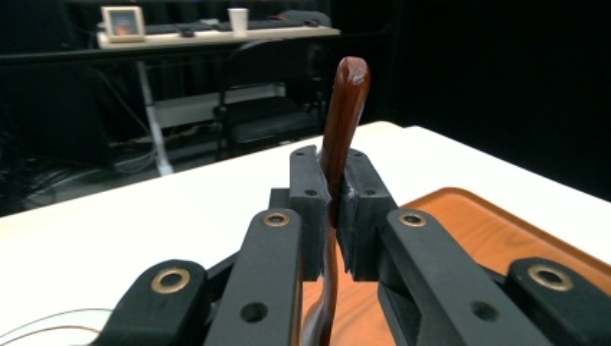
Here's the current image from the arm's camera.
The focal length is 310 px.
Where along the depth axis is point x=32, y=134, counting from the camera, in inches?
57.8in

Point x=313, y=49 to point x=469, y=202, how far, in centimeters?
86.2cm

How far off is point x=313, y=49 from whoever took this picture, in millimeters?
1132mm

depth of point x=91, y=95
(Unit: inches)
54.6in

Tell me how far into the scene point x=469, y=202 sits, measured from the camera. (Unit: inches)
17.8in

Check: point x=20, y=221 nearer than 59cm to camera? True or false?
True

